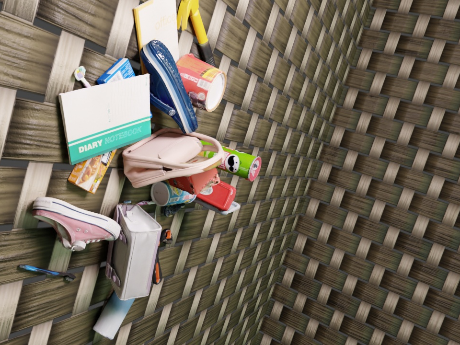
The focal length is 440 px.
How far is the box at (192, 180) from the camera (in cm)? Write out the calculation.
Opposite edges: (182, 190), (219, 159)
Actual span across the line of sight ~ 12.5 cm
Span in pixels = sqrt((219 - 182)**2 + (190 - 159)**2) = 48 px
Distance = focal length * actual span / span in pixels = 440 * 12.5 / 48 = 114.6 cm
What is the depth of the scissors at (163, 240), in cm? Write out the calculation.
Opposite edges: (168, 228), (156, 284)
Actual span across the line of sight ~ 16.8 cm
Span in pixels = sqrt((168 - 156)**2 + (284 - 228)**2) = 57 px
Distance = focal length * actual span / span in pixels = 440 * 16.8 / 57 = 129.7 cm
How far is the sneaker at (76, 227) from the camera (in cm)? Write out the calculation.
Opposite edges: (32, 207), (118, 238)
Actual span across the line of sight ~ 19.2 cm
Span in pixels = sqrt((118 - 32)**2 + (238 - 207)**2) = 91 px
Distance = focal length * actual span / span in pixels = 440 * 19.2 / 91 = 92.8 cm
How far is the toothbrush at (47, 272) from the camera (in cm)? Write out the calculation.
Opposite edges: (19, 265), (74, 278)
Actual span across the line of sight ~ 12.6 cm
Span in pixels = sqrt((74 - 19)**2 + (278 - 265)**2) = 57 px
Distance = focal length * actual span / span in pixels = 440 * 12.6 / 57 = 97.3 cm
